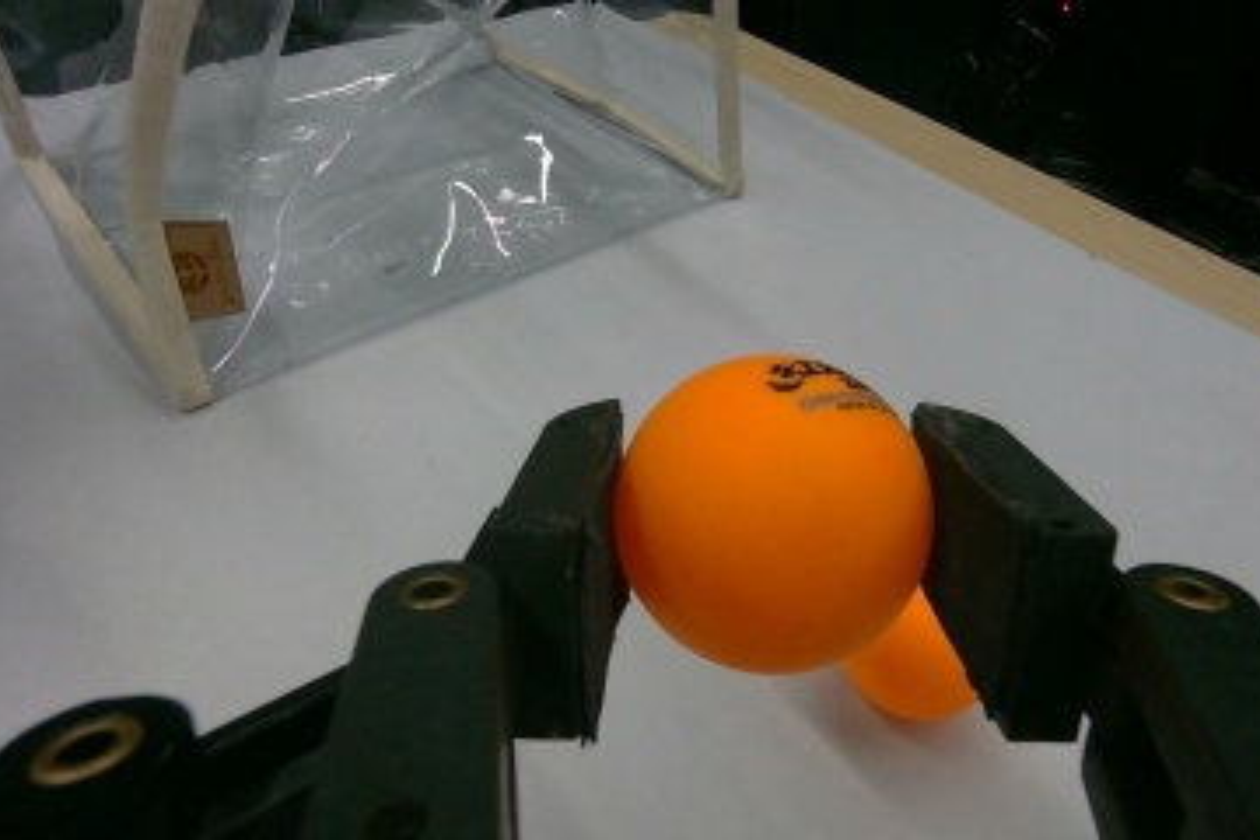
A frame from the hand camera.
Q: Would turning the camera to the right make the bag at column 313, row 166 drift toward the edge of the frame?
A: Yes.
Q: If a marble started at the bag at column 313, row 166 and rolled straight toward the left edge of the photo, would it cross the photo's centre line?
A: No.
